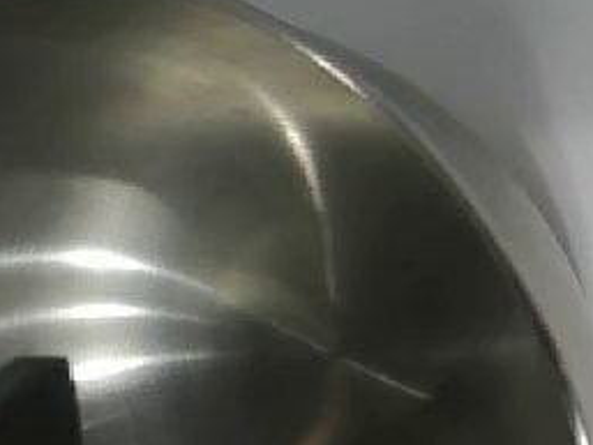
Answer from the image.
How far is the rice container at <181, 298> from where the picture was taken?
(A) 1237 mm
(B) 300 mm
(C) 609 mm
B
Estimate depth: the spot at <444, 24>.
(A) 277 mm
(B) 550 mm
A
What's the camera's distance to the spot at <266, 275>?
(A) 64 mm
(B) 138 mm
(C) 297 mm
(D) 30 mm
C
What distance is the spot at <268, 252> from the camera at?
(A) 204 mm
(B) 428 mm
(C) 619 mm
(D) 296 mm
D
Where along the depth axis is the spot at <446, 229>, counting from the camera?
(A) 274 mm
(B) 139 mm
A
